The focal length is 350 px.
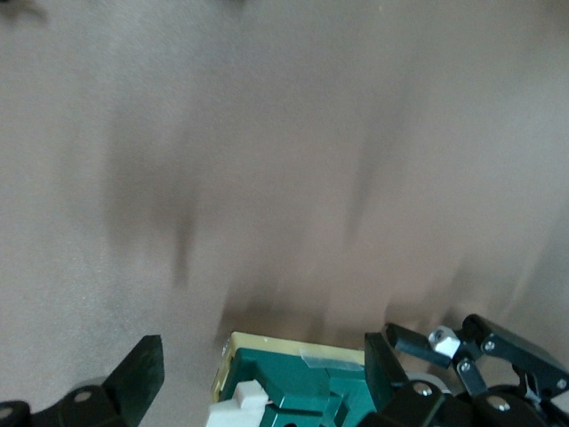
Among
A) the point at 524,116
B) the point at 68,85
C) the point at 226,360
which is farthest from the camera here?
the point at 524,116

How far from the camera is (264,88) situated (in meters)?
0.17

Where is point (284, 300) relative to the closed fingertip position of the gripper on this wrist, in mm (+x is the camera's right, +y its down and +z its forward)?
(9, -9, 42)

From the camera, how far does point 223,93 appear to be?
0.545 ft

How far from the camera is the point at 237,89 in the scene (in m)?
0.17

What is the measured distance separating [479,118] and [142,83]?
0.636 feet

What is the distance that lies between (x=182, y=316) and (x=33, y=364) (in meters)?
0.08

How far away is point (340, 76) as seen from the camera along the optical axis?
18.0cm

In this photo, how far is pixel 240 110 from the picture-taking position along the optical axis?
0.560 feet

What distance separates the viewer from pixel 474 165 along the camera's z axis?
0.722ft

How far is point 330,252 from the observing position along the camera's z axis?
0.21m

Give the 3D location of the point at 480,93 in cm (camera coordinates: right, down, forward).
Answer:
(11.8, -7.4, 20.7)

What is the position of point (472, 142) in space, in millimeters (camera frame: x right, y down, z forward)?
(117, -45, 215)

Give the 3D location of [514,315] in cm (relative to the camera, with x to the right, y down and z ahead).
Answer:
(18.0, 8.0, 27.0)

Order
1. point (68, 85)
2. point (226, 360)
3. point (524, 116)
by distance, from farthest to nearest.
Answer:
point (524, 116), point (226, 360), point (68, 85)

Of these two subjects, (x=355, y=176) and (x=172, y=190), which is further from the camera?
(x=355, y=176)

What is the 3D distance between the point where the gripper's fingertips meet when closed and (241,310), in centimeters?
3.9

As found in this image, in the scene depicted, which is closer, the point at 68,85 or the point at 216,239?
the point at 68,85

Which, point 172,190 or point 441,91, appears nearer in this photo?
point 172,190

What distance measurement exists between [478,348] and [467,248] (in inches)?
2.55

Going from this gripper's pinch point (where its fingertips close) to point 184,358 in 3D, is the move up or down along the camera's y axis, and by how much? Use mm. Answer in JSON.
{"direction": "down", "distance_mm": 23}

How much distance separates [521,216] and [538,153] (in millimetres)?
45

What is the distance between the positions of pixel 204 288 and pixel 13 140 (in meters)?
0.11

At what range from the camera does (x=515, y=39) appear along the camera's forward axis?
0.671 ft

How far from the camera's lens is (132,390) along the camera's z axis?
120 mm

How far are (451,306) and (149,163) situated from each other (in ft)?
0.73

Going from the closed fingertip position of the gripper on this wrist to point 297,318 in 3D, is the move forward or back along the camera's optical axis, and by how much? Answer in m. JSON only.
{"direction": "forward", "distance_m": 0.048}
